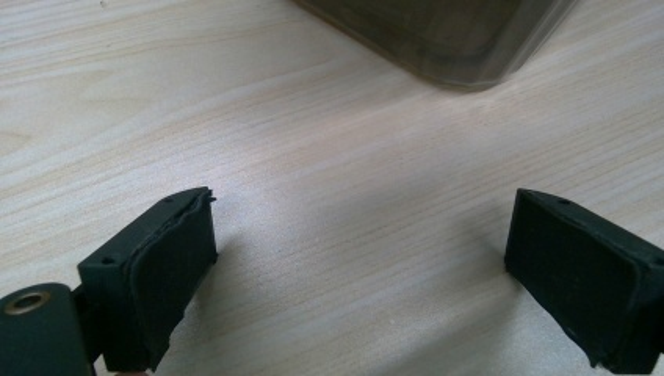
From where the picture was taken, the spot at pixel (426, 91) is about thirteen centimetres away.
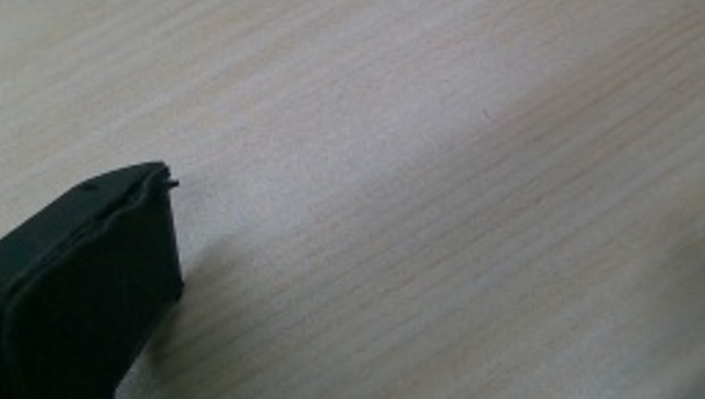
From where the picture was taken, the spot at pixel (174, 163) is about eleven centimetres away.
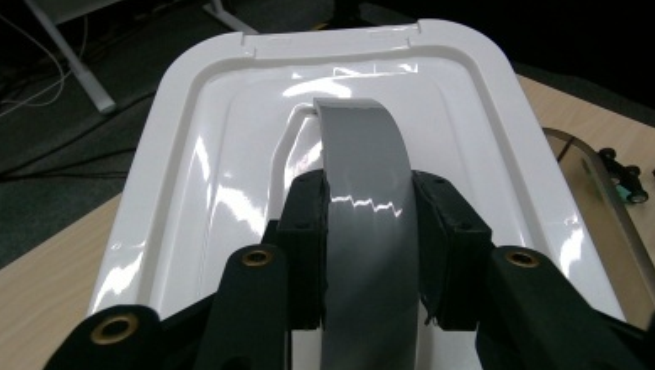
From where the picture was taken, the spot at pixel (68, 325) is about thirty-five centimetres away.
